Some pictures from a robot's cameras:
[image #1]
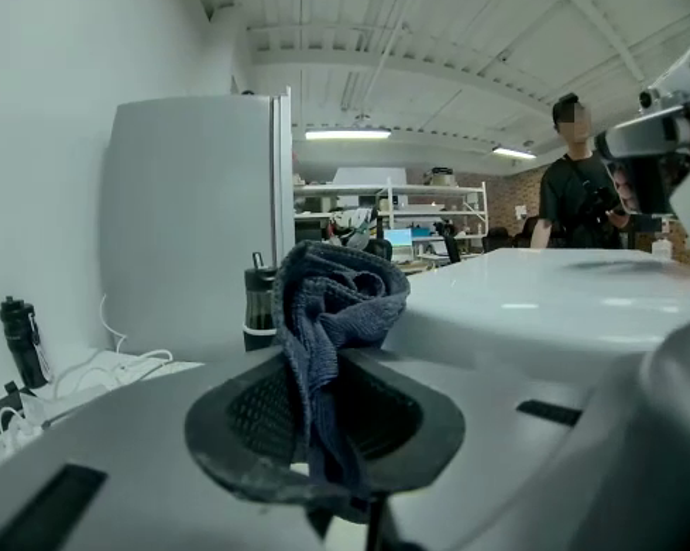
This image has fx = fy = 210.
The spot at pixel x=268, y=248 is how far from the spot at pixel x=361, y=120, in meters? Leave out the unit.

2.57

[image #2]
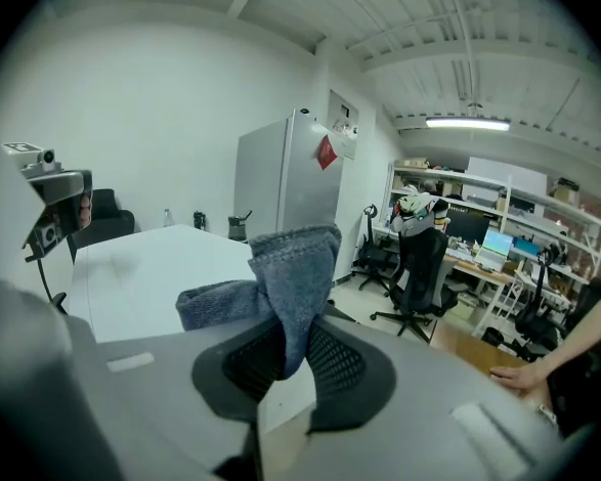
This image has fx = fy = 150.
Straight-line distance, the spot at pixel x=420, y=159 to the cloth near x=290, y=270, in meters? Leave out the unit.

3.09

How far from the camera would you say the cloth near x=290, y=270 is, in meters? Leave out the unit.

0.08

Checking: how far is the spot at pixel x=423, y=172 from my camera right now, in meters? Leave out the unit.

2.06

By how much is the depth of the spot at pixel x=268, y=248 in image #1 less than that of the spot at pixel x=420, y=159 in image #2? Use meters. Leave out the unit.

1.47

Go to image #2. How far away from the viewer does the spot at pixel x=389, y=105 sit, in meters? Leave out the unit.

1.94

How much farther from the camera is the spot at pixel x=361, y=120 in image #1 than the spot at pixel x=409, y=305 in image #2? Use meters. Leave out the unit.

1.24

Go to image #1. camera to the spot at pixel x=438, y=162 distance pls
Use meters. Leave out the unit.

3.58

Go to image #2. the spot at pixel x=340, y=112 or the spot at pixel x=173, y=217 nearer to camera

spot at pixel x=173, y=217

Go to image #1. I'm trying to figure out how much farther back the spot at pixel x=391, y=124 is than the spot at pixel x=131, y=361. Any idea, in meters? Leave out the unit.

2.57

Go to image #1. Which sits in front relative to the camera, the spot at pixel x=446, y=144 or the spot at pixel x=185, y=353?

spot at pixel x=185, y=353

